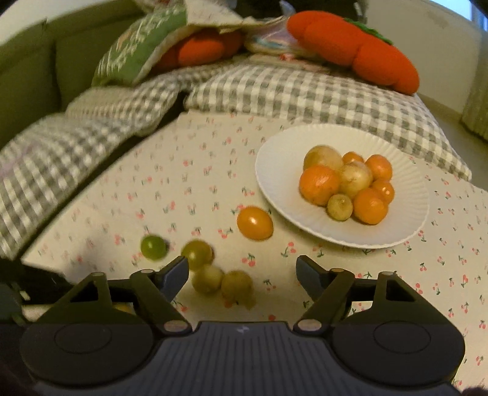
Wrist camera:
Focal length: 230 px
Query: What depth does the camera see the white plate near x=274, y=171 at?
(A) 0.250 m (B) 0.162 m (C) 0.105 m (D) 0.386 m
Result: A
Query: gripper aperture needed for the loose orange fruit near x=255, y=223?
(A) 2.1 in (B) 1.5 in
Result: B
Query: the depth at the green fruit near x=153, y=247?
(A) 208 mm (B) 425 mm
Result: A
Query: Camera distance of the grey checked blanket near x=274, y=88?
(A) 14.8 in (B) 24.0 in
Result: A
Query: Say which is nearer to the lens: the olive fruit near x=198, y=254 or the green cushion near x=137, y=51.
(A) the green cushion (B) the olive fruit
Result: B
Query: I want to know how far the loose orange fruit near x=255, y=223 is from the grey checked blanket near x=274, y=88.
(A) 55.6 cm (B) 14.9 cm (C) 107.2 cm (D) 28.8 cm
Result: D
